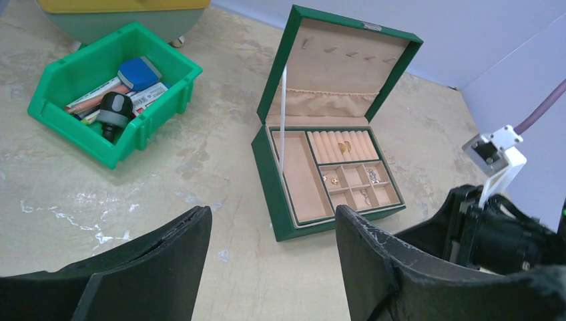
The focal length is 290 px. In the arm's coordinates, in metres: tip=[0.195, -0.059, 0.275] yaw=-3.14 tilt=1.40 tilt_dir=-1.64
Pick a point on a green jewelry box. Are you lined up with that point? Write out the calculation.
Green jewelry box: pixel (344, 57)
Going straight down, the gripper lands at: (195, 286)
Error right in the picture ~ 0.141 m
Error up in the picture ~ 0.304 m
Picture right, in the arm's axes = (cos(yaw), sin(yaw)) = (cos(-3.14), sin(-3.14)) = (-1.000, -0.002)
Picture up, in the arm's axes = (-sin(yaw), cos(yaw)) = (0.002, -1.000)
Move = error right * picture right + error up * picture up = 0.141 * (-1.000, -0.002) + 0.304 * (0.002, -1.000) = (-0.140, -0.304) m
Goal = tip + move = (0.195, -0.059) + (-0.140, -0.304) = (0.055, -0.363) m
Length of the move = sqrt((-0.140)**2 + (-0.304)**2) = 0.335 m
Lined up (within 0.02 m)? 0.335 >= 0.02, so no
